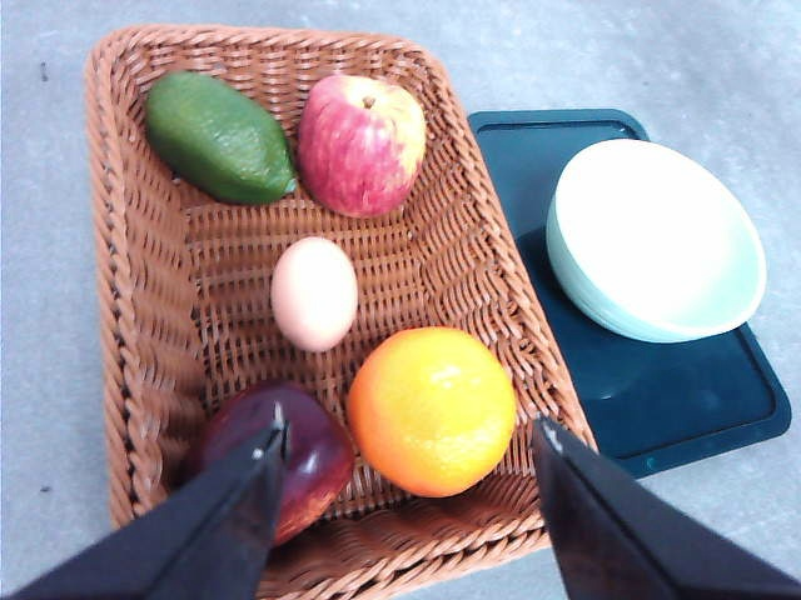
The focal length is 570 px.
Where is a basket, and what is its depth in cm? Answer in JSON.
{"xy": [132, 239], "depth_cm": 25.5}
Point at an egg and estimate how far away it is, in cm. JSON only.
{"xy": [314, 294], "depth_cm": 27.3}
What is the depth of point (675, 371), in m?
0.373
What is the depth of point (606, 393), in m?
0.352
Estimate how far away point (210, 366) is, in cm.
28.5
